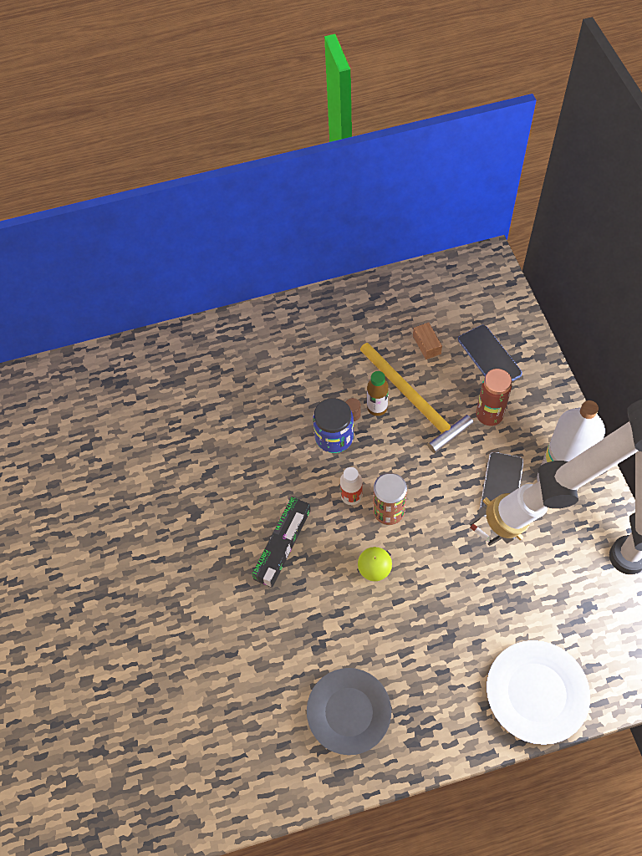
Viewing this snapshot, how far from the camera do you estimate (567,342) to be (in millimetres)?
2249

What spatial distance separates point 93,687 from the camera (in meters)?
1.75

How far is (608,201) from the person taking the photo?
1.84 m

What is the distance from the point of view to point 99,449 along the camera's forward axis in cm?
199.7

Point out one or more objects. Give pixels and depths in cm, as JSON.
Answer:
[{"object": "jar", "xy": [333, 425], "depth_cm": 187.9}, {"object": "phone", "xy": [488, 352], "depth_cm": 206.2}]

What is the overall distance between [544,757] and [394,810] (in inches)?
17.41

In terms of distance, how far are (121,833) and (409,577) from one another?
715 millimetres

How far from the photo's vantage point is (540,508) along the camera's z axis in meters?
1.51

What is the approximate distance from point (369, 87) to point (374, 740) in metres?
2.94

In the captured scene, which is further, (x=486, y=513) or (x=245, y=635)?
(x=245, y=635)

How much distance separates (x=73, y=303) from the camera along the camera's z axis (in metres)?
2.01

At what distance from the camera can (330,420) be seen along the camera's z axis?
6.186 ft

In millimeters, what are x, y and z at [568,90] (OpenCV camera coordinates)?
(515, -703, 1884)

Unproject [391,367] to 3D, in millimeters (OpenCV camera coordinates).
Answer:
(159, -137, 2038)

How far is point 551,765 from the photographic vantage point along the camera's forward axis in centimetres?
251.0

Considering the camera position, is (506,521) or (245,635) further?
(245,635)

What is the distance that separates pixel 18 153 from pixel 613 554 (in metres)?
2.98
